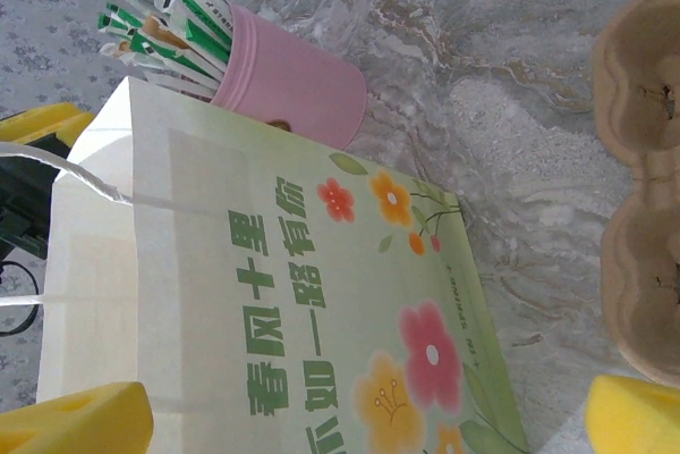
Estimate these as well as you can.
Ignoring the half of the frame that the brown cup carrier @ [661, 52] is in, which half remains to look at, right or left? left
In a 180-degree rotated copy of this photo, is the gripper to the right of the brown cup carrier? yes
